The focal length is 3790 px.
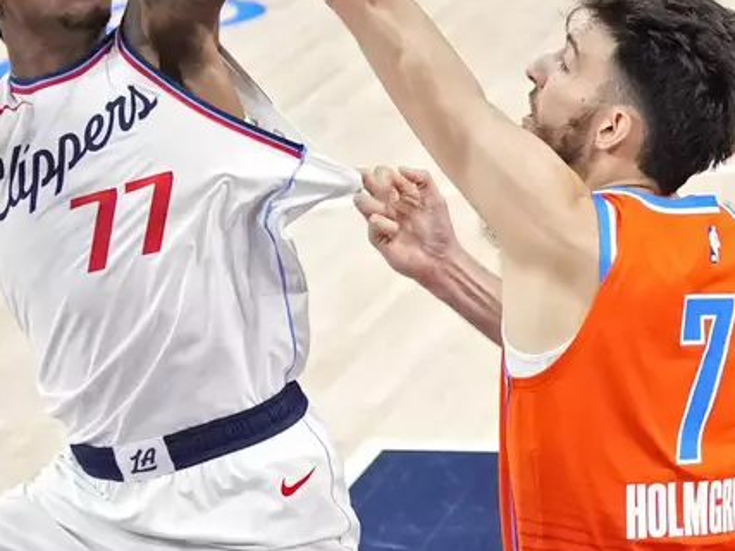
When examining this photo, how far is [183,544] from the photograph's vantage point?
27.2 feet

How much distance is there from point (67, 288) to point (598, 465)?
6.99 ft

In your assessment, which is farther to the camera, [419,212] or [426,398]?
[426,398]

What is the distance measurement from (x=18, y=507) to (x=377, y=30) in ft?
8.37

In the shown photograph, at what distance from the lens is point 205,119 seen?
26.7 feet

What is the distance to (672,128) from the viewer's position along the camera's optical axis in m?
6.48

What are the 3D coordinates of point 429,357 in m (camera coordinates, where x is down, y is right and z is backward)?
(0.32, 0.24, -14.63)

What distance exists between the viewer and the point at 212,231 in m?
8.11

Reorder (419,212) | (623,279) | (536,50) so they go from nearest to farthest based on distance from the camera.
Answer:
(623,279) < (419,212) < (536,50)

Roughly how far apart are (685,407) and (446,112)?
2.10ft

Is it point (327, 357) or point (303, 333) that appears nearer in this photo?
point (303, 333)

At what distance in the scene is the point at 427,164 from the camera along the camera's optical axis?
18.1m

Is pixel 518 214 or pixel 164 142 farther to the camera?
pixel 164 142

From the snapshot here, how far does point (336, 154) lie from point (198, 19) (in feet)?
34.2

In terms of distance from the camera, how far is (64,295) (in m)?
8.29

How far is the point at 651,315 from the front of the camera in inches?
246

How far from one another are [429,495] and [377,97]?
26.5ft

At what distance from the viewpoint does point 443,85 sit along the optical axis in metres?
6.33

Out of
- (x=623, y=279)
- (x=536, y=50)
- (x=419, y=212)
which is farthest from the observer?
(x=536, y=50)

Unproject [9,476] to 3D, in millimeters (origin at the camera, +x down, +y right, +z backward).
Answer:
(701, -1251, -13238)

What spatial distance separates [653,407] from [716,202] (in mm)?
428

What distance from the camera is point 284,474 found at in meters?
8.26

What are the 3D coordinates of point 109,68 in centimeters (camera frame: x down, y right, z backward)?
(-45, -57, -830)
